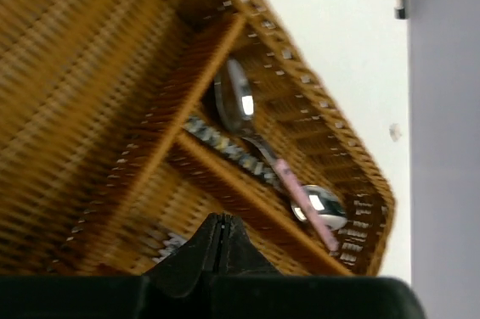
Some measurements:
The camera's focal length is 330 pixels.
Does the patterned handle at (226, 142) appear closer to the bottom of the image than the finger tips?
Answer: no
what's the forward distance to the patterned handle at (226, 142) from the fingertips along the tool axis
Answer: 103 millimetres
